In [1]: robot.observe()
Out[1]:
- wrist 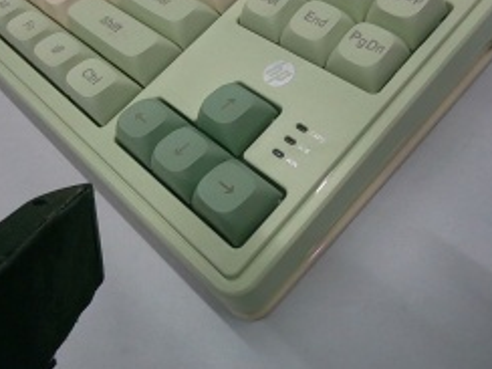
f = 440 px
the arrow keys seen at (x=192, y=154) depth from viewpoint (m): 0.119
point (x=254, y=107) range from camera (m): 0.124
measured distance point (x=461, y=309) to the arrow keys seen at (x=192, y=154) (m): 0.081
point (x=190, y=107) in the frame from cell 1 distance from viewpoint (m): 0.136
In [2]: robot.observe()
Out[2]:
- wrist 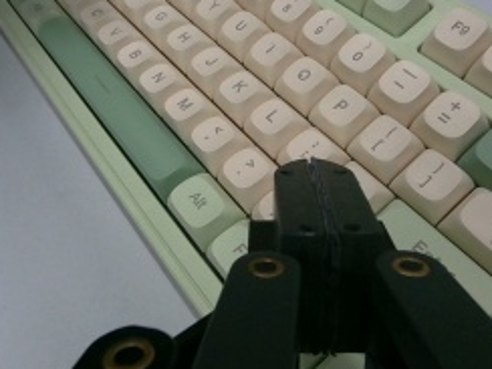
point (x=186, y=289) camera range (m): 0.136
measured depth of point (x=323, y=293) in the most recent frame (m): 0.072
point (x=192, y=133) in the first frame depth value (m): 0.124
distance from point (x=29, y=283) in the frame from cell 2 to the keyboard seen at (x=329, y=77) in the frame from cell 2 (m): 0.137
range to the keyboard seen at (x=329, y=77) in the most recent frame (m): 0.150
